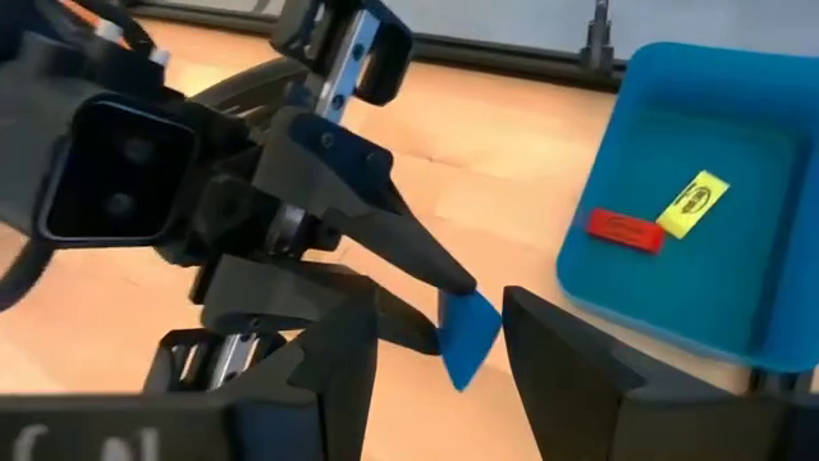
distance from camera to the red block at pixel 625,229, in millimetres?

302 mm

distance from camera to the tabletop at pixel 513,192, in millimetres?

342 mm

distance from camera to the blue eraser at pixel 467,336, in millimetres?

116 mm

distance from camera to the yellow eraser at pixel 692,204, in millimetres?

295 mm

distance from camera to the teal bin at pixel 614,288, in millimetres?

297 mm

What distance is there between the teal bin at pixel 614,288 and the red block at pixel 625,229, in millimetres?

44 mm

